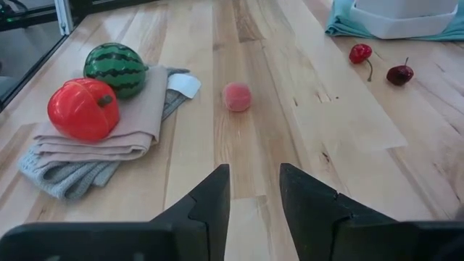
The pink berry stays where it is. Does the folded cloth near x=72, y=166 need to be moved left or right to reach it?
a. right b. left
a. right
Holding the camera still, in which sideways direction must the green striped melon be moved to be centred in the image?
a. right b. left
a. right
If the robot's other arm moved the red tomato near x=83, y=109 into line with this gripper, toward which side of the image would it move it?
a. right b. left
a. right
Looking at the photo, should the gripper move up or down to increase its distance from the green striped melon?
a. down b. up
a. down
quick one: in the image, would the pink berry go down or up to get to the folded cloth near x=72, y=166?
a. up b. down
b. down
